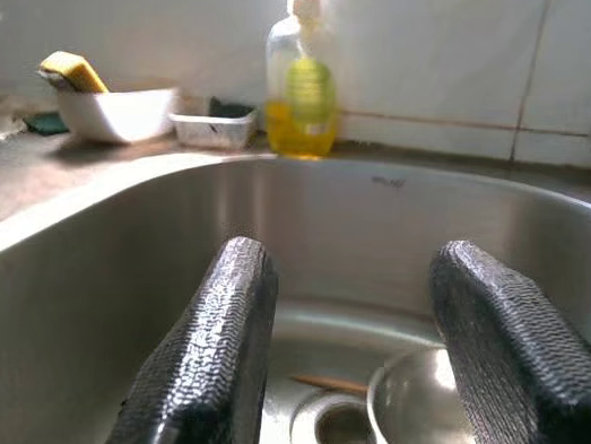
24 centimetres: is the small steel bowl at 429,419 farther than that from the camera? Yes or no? yes
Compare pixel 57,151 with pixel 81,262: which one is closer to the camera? pixel 81,262
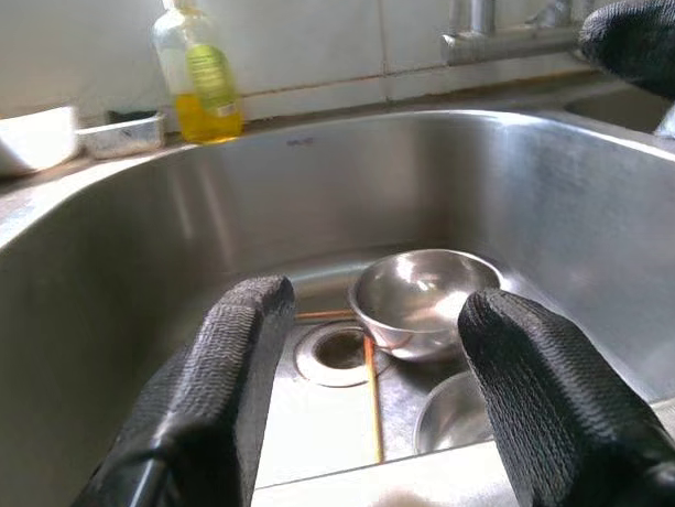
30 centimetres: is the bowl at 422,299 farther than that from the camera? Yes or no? yes
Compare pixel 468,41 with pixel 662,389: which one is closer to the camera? pixel 662,389
